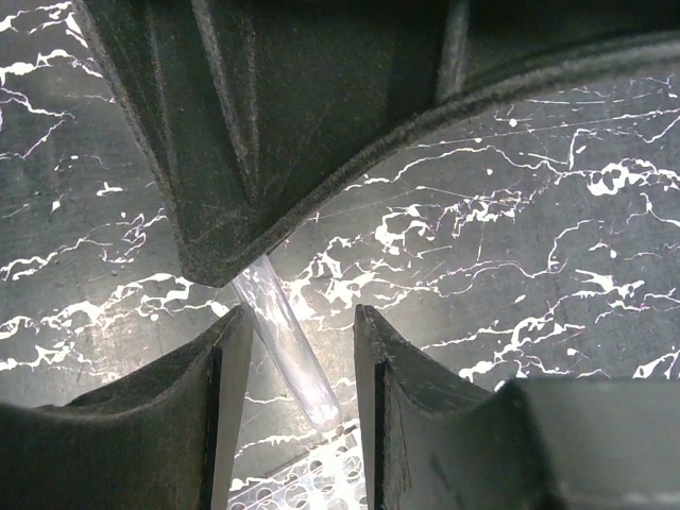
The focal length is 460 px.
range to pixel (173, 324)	0.303 metres
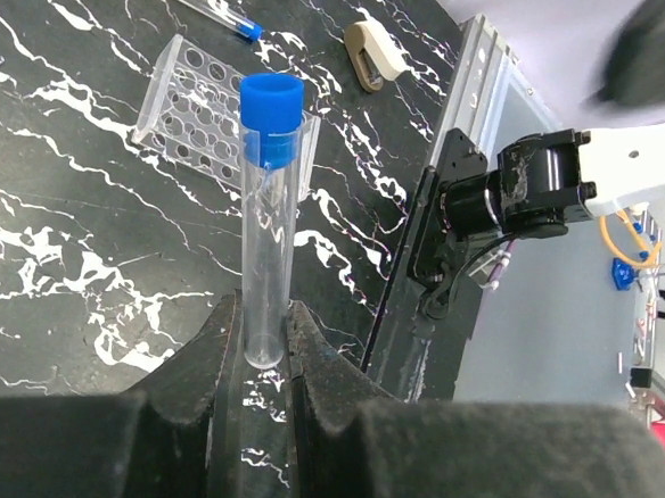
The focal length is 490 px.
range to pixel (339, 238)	0.448 metres
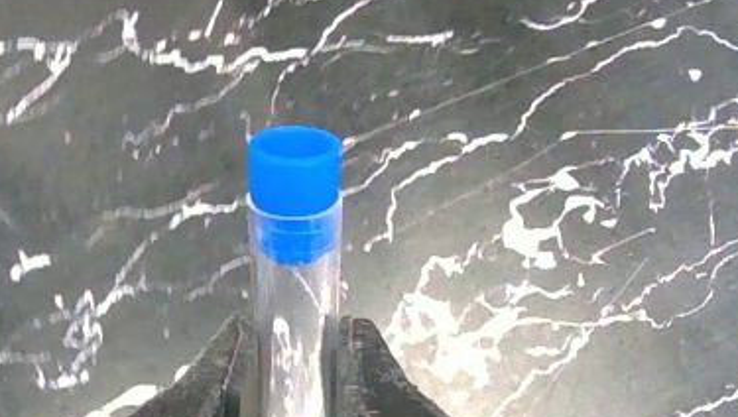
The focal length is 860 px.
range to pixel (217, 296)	0.331 metres
